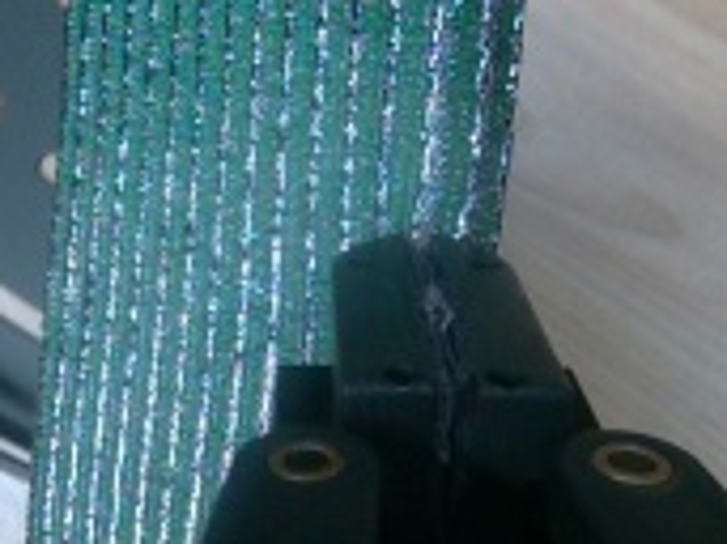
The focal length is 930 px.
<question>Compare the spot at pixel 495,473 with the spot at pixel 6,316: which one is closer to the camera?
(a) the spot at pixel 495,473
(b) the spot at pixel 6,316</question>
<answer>(a)</answer>
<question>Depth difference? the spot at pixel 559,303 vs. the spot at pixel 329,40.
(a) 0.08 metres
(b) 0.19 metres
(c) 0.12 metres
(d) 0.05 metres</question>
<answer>(c)</answer>
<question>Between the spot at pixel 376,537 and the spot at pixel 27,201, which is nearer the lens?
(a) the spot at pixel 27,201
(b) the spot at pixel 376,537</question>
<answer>(b)</answer>
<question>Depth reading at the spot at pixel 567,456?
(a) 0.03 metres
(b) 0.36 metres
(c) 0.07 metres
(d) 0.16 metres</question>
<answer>(c)</answer>
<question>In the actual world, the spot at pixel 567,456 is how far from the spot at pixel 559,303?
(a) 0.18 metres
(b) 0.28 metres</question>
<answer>(a)</answer>
